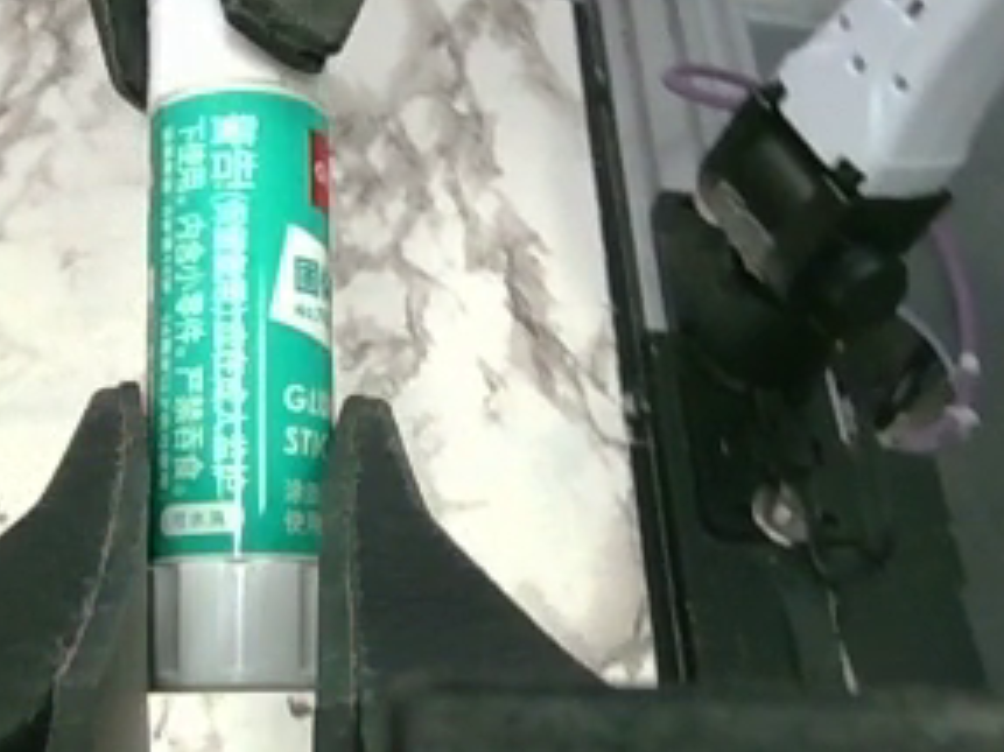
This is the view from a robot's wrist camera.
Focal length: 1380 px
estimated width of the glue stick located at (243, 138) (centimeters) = 1.8
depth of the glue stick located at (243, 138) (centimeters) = 14.0
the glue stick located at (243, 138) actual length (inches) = 2.6
